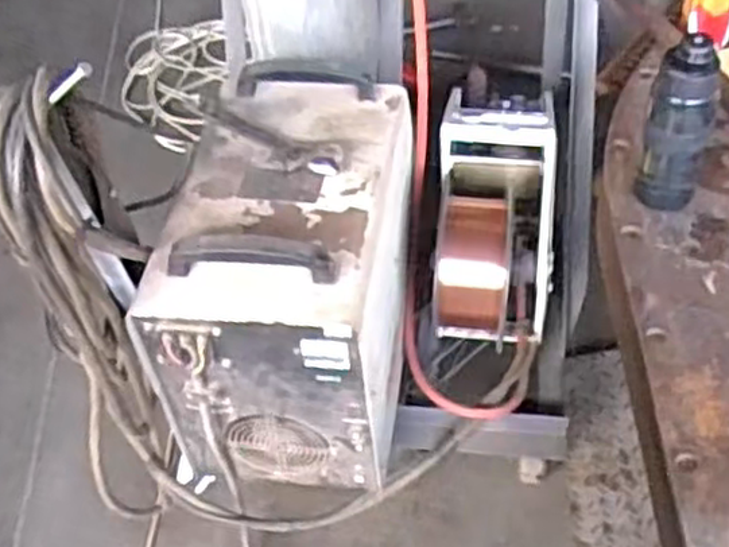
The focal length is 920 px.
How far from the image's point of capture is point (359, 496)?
4.761ft

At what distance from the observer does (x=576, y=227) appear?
5.080ft

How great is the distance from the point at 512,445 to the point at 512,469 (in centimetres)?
11.9

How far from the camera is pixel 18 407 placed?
1727 mm

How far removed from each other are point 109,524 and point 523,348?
2.481ft

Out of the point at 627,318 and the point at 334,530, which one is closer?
the point at 627,318

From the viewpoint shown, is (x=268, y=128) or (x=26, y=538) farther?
(x=26, y=538)

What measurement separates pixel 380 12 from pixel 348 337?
0.724 m

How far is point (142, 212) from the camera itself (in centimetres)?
125.8

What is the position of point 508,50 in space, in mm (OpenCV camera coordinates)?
(394, -609, 2494)

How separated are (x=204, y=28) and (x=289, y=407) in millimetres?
1542

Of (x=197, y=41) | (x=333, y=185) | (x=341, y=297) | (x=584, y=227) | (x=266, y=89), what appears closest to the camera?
(x=341, y=297)

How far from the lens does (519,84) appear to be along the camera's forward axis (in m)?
2.528

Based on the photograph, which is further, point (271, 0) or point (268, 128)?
point (271, 0)

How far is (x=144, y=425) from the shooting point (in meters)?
1.282

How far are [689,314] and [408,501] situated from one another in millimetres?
646

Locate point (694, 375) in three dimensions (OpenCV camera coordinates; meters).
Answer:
(0.368, 0.114, 1.014)

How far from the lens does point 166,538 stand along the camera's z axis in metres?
1.548

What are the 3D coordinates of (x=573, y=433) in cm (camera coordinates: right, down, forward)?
(37.4, 28.6, 163.4)

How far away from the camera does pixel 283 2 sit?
1426 mm

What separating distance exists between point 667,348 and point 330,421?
45.3cm

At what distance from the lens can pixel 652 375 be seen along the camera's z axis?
101.8 centimetres

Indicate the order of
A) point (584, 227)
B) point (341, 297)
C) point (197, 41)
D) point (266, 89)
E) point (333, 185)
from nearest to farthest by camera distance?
1. point (341, 297)
2. point (333, 185)
3. point (266, 89)
4. point (584, 227)
5. point (197, 41)
